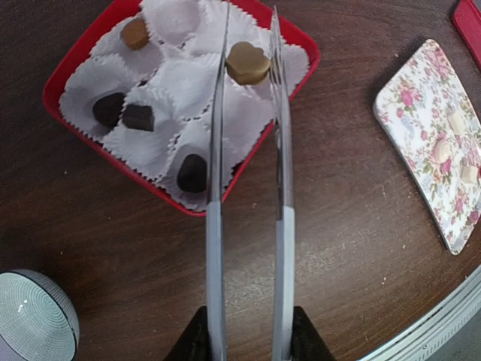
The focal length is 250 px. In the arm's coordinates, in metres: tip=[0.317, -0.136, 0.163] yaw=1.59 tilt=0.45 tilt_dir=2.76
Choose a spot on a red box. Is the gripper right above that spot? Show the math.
Red box: at (121, 9)
Where the gripper would land: (249, 319)
Error right in the picture ≈ -0.102 m
Error up in the picture ≈ 0.217 m
Picture right, in the arm's axes = (cos(yaw), sin(yaw)) = (cos(1.59), sin(1.59)) = (-0.019, 1.000)
Picture up, in the arm's axes = (-sin(yaw), cos(yaw)) = (-1.000, -0.019)
Move = error right × picture right + error up × picture up = -0.102 × (-0.019, 1.000) + 0.217 × (-1.000, -0.019) = (-0.215, -0.106) m
Target = tip + move = (0.317, -0.136) + (-0.215, -0.106) = (0.102, -0.242) m
Length of the move = √((-0.215)² + (-0.106)²) = 0.240 m
Lined up (within 0.02 m)? 0.240 ≥ 0.02, so no
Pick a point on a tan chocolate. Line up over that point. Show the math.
Tan chocolate: at (134, 33)
Where the gripper would land: (249, 319)
Error right in the picture ≈ -0.090 m
Error up in the picture ≈ 0.201 m
Picture right, in the arm's axes = (cos(yaw), sin(yaw)) = (cos(1.59), sin(1.59)) = (-0.019, 1.000)
Picture up, in the arm's axes = (-sin(yaw), cos(yaw)) = (-1.000, -0.019)
Move = error right × picture right + error up × picture up = -0.090 × (-0.019, 1.000) + 0.201 × (-1.000, -0.019) = (-0.199, -0.094) m
Target = tip + move = (0.317, -0.136) + (-0.199, -0.094) = (0.118, -0.230) m
Length of the move = √((-0.199)² + (-0.094)²) = 0.220 m
Lined up before moving (within 0.02 m)? 0.220 ≥ 0.02, so no
